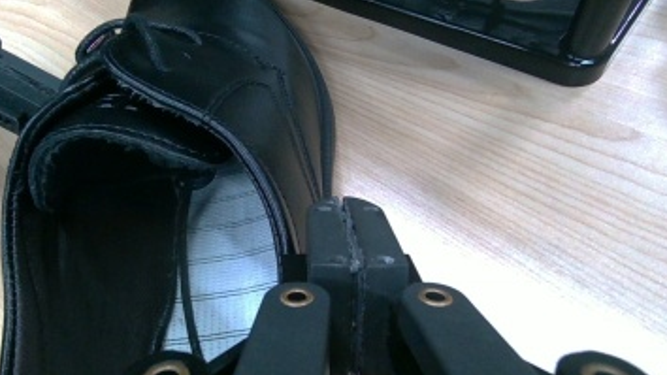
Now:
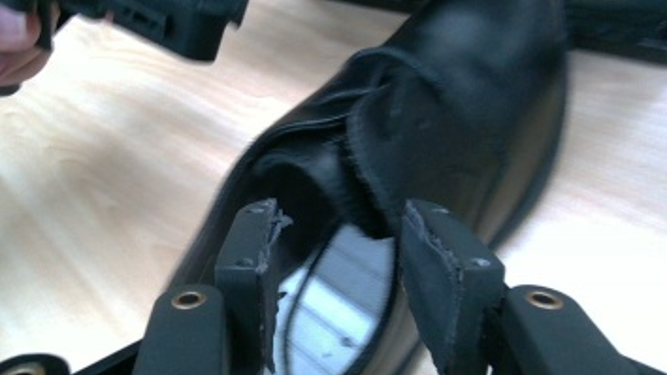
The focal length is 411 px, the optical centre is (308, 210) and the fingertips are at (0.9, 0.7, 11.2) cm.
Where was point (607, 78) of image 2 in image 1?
[501, 90]
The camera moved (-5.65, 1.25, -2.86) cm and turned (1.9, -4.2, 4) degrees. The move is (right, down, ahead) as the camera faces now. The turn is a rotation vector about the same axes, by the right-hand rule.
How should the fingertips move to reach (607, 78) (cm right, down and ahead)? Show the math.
Match in image 1: (501, 90)
Lens distortion: small
Corrected for the turn = (501, 90) rotated by (-1.9, 4.2, -4) degrees = (528, 86)
Shift in x = 528 - 607 = -79 px
Pixels from centre = 528 - 308 = 220 px
Depth = (focal length * move right - pixels from centre * move ahead) / shift = (411 * (-5.65) - 220 * (-2.86)) / (-79) = (-2322.15 - (-629.2)) / (-79) = -1692.95 / (-79) = 21.4 cm
Right of the camera: about 15.8 cm
Down from the camera: about -7.0 cm
From the fingertips = (right, down, depth) - fingertips = (15.8, -7.0, 21.4) - (0.9, 0.7, 11.2) = (14.9, -7.7, 10.2) cm
Would the fingertips close on that exact spot? no
